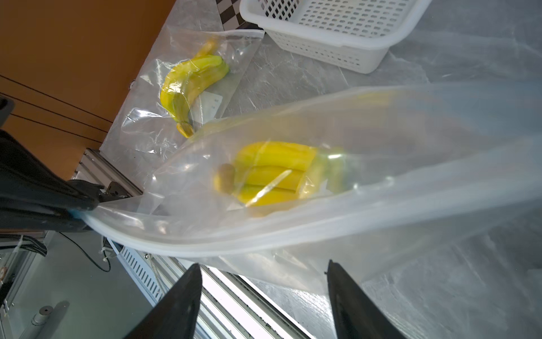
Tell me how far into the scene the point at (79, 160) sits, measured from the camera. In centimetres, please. The scene depth at the point at (79, 160) is 61.5 cm.
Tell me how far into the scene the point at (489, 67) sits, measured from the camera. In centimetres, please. The scene depth at the point at (489, 67) is 25.8 cm.
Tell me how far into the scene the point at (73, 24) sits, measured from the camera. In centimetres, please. The scene depth at the point at (73, 24) is 49.6 cm.
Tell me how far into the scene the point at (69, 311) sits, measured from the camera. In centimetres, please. The scene depth at the point at (69, 311) is 46.5 cm.
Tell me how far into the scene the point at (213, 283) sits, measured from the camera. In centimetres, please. The scene depth at the point at (213, 283) is 33.8 cm.
